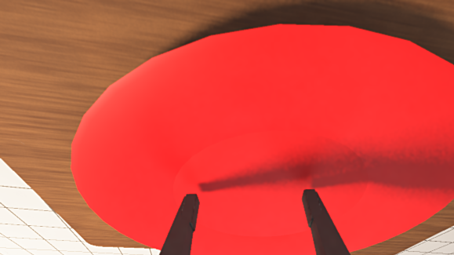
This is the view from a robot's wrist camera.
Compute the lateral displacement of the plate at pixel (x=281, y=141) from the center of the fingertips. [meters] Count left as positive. -0.015
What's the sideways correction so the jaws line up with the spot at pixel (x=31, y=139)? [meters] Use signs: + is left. 0.115
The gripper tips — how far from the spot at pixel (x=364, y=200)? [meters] 0.084
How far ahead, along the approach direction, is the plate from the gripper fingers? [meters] 0.005
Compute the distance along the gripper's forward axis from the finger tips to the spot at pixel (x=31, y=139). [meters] 0.010
